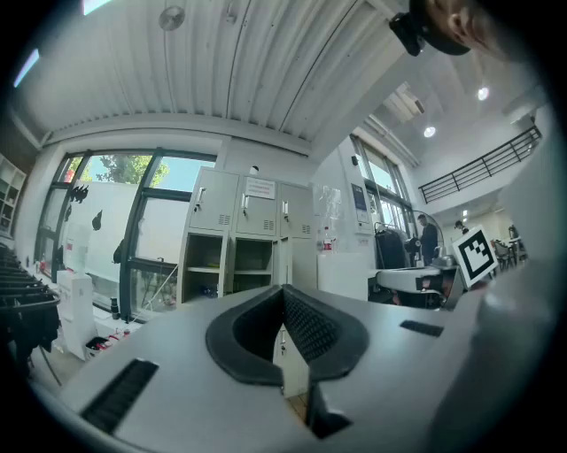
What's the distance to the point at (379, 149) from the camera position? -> 3.80m.
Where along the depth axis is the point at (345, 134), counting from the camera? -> 1.36m.
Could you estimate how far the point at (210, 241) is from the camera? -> 1.05m.
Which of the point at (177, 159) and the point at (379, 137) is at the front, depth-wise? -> The point at (177, 159).
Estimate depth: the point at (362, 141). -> 3.64m.
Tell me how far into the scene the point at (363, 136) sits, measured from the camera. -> 3.45m.
